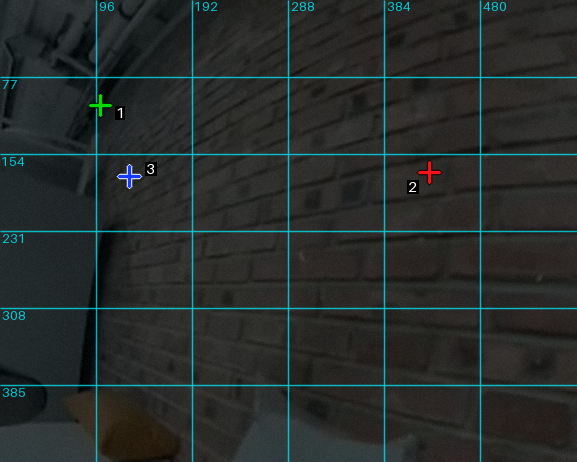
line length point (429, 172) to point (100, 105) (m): 2.76
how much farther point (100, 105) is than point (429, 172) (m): 2.00
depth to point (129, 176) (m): 1.36
